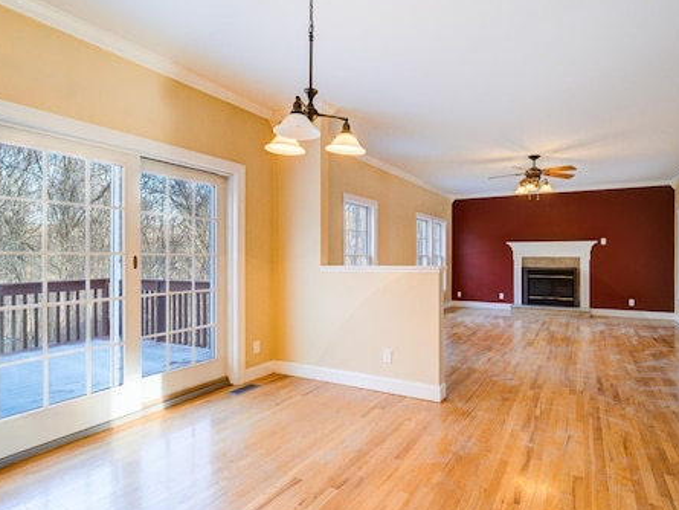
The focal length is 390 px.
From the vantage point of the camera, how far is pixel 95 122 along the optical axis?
2.86 m

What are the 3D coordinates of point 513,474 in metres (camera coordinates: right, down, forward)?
(1.01, 1.26, 2.08)

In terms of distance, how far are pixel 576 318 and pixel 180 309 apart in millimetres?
6975

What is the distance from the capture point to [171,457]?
2524mm

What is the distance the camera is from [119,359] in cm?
311

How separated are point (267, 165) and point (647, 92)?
368 centimetres

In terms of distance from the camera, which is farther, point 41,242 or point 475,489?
point 41,242

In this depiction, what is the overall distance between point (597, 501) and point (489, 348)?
3.30 meters

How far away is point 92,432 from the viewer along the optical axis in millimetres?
2897

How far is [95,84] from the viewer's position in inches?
113

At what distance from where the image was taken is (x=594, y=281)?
7371 millimetres

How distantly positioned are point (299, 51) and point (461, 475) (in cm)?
301

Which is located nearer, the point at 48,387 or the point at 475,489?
the point at 475,489

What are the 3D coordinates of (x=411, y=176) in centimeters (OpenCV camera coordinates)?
(142, -149, 720)

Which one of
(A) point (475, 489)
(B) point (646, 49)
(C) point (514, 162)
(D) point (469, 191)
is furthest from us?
(D) point (469, 191)

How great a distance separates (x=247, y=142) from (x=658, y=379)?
4.74m

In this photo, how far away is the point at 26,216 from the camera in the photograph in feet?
8.83

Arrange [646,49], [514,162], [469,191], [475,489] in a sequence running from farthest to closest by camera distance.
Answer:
[469,191], [514,162], [646,49], [475,489]

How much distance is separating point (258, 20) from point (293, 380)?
3.06m

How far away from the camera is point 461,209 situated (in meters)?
9.00

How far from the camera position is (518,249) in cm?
819

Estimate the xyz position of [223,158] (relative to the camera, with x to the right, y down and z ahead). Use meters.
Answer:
(-1.01, -0.88, 3.70)

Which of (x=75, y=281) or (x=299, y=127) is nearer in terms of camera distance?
(x=299, y=127)
